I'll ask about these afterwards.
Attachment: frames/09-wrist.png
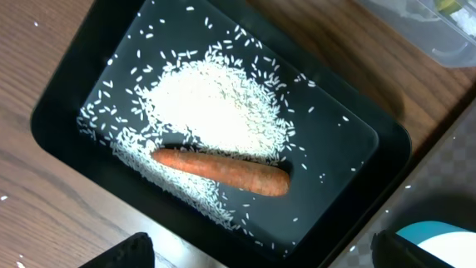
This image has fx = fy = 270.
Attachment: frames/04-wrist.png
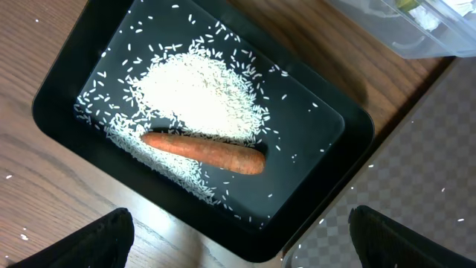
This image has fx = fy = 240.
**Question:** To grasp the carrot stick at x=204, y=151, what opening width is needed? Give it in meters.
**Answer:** roughly 0.024 meters

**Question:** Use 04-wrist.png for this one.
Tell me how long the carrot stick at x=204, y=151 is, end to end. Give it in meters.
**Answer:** roughly 0.130 meters

